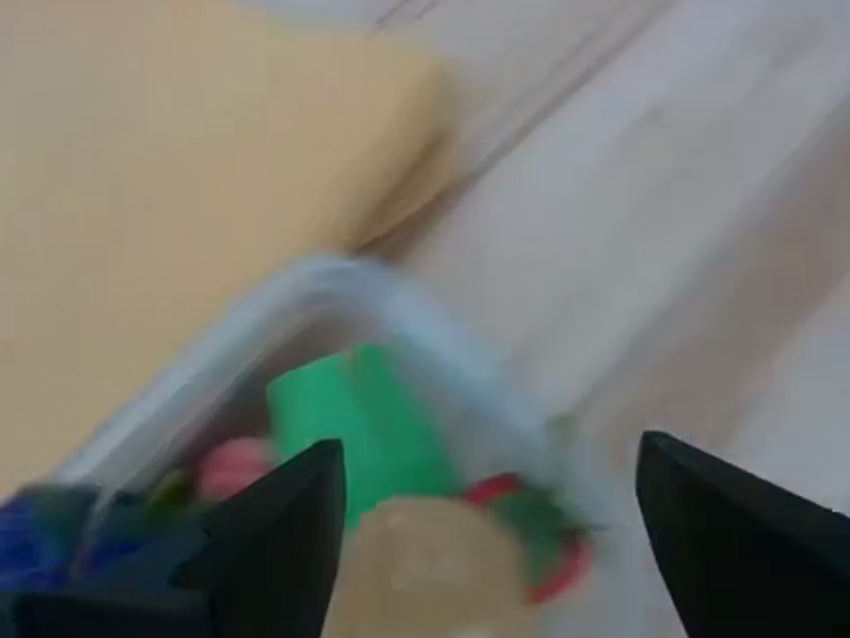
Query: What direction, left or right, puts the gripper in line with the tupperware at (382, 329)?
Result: Left
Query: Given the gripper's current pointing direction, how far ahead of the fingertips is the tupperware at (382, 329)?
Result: About 59 millimeters
